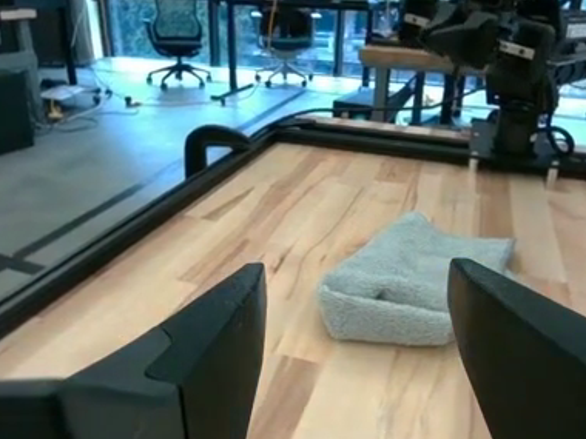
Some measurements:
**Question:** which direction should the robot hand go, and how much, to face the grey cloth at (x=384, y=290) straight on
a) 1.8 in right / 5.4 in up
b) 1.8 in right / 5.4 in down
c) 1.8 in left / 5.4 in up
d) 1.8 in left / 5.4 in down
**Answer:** b) 1.8 in right / 5.4 in down

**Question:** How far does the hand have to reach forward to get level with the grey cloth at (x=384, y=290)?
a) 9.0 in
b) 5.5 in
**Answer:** a) 9.0 in

